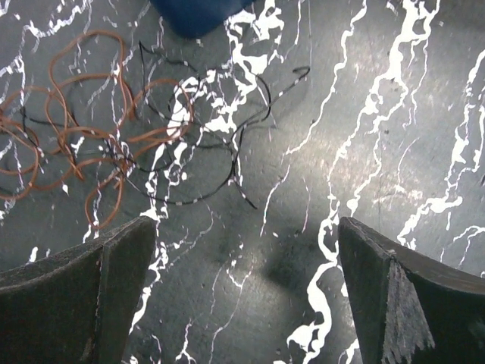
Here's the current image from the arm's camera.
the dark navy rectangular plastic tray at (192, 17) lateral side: left
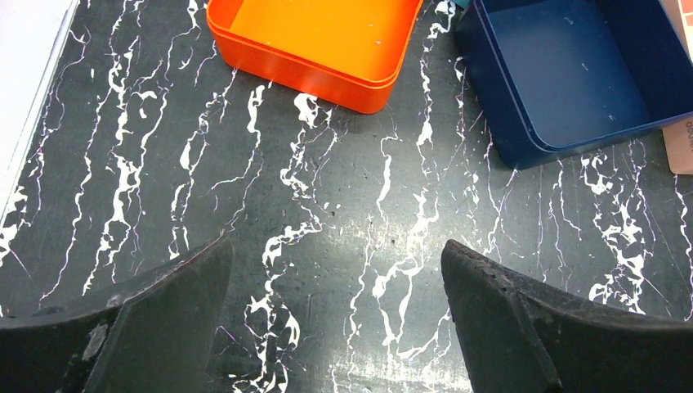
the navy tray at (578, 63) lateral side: right
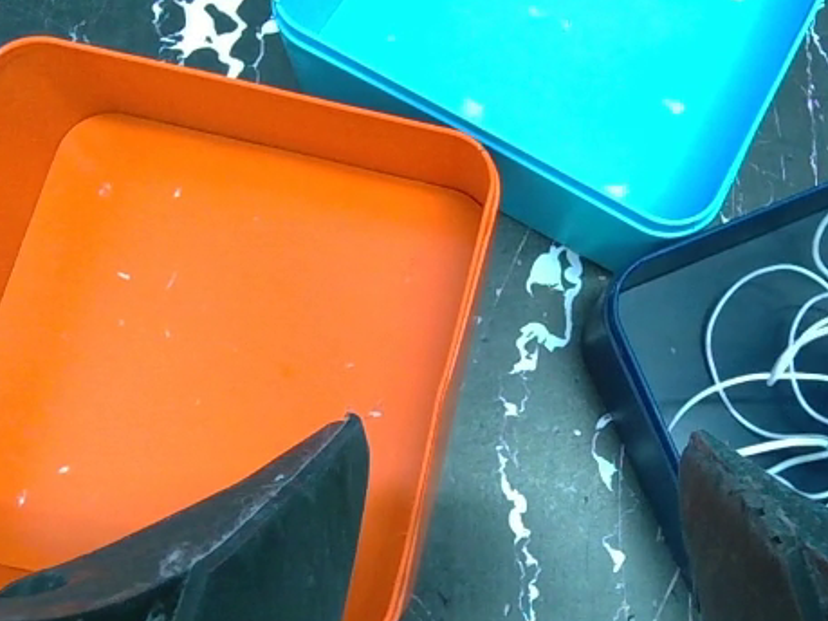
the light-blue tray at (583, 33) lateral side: right
